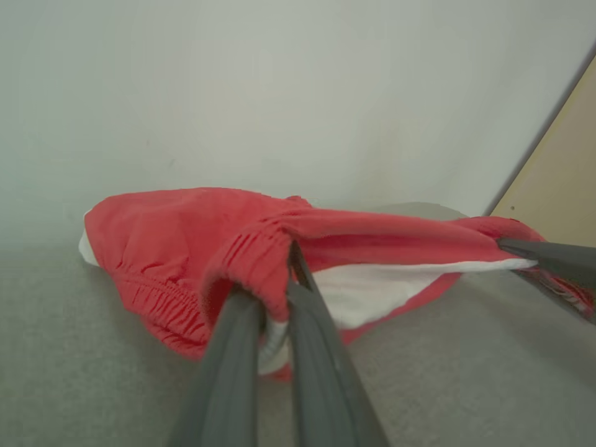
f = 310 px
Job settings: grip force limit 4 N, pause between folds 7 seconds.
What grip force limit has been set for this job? The grip force limit is set to 4 N.
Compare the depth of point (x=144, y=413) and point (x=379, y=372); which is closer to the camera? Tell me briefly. Point (x=144, y=413), it seems.
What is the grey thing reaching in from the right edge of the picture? Another gripper's finger, it seems
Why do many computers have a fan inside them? The fan moves air over hot parts such as the processor to keep them from overheating.
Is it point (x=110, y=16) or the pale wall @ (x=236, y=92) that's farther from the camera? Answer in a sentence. The pale wall @ (x=236, y=92) is deeper.
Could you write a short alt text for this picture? Grey gripper fingers hold up parts of a red and white cloth on a grey surface.
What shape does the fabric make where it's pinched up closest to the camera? A curved, arched fold
